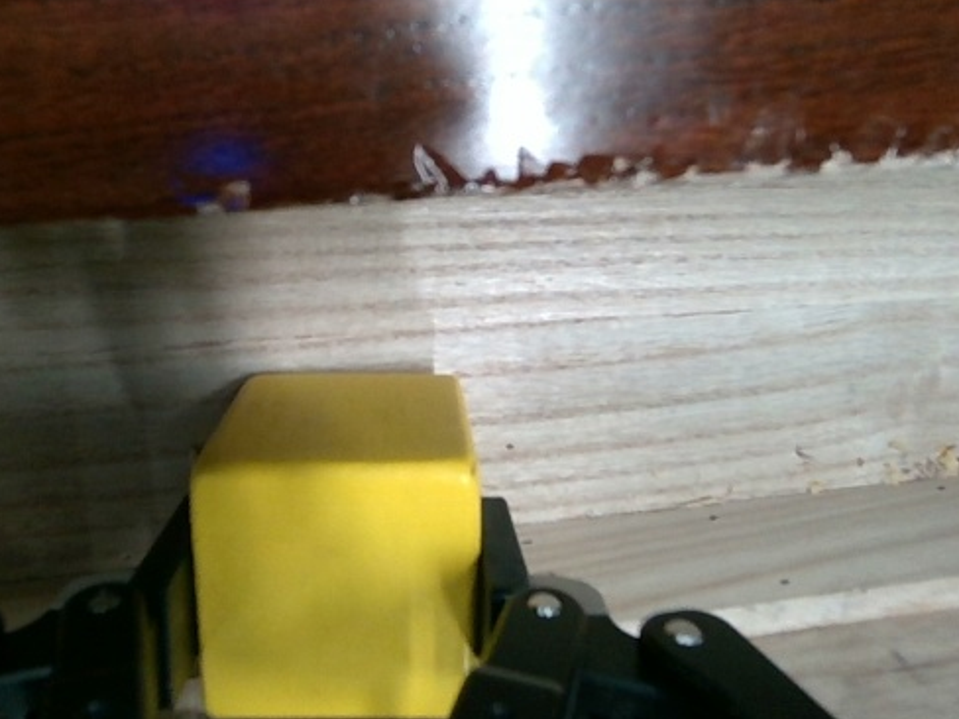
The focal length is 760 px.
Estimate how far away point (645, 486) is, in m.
0.198
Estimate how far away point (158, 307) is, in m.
0.168
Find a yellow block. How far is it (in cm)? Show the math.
Position in the image: (337, 494)
Endpoints: (195, 546), (478, 546)
Apparent size = 478 - 195 = 283 px
True size: about 4.8 cm
Depth = focal length * true size / apparent size = 760 * 4.8 / 283 = 12.9 cm
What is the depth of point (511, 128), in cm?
8.3
